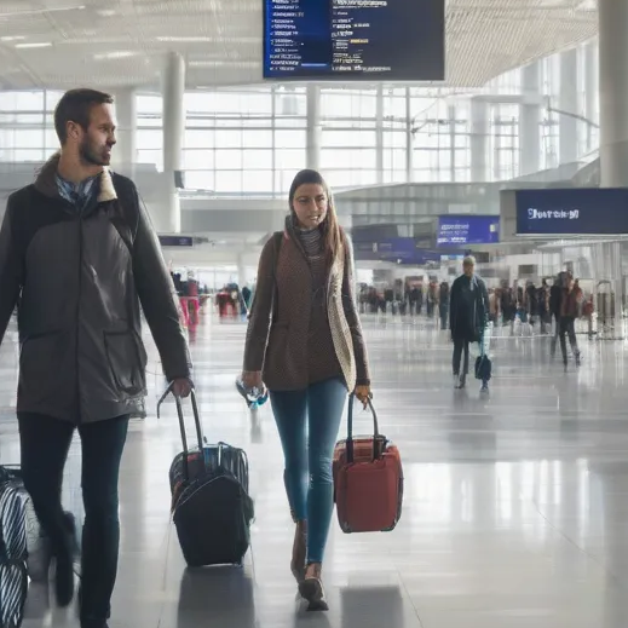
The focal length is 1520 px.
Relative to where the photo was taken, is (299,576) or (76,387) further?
(299,576)

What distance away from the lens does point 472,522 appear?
761 cm

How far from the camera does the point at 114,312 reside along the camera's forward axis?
16.3 ft

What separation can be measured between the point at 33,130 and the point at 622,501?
72976 mm

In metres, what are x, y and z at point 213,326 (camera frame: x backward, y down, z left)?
(-56.47, 0.43, 3.68)

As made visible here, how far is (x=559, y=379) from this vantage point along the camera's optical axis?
793 inches

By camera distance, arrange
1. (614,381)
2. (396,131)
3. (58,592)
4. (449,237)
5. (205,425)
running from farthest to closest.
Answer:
(396,131) > (449,237) > (614,381) > (205,425) > (58,592)

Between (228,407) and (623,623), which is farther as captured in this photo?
(228,407)

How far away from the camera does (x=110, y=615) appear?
18.0 ft

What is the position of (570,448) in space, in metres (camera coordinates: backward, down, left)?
(-10.99, 0.98, -1.86)

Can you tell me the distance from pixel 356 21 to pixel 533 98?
41.8 meters

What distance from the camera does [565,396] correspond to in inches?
660

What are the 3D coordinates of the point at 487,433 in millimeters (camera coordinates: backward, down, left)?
(-12224, 966, -1395)

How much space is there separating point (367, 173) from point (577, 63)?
81.9ft

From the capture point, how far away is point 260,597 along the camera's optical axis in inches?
230

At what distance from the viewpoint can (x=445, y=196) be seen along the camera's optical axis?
6228 cm

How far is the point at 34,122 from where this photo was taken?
78328mm

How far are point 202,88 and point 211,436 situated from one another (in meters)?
68.1

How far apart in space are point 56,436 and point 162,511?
302 centimetres

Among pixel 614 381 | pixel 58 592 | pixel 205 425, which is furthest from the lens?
pixel 614 381

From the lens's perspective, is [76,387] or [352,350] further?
[352,350]

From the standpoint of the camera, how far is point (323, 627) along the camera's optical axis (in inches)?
209

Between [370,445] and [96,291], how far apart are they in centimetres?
191
